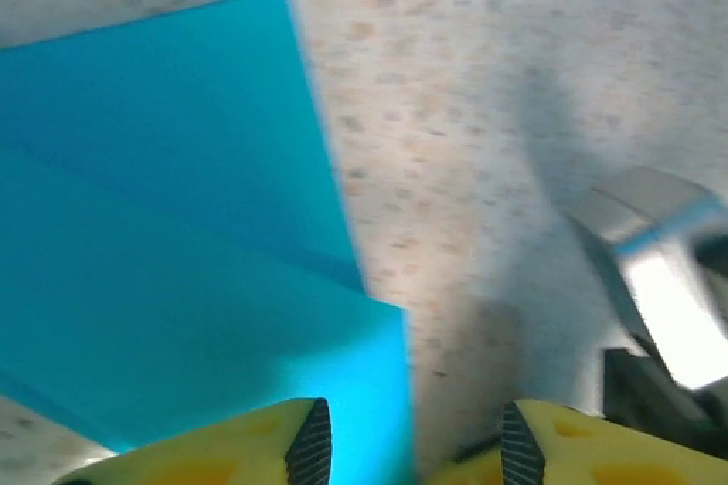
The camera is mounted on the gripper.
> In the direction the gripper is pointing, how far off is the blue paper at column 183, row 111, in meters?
0.022 m
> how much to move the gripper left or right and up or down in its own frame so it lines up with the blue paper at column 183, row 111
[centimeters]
3.9 cm to the left, then 4.8 cm up
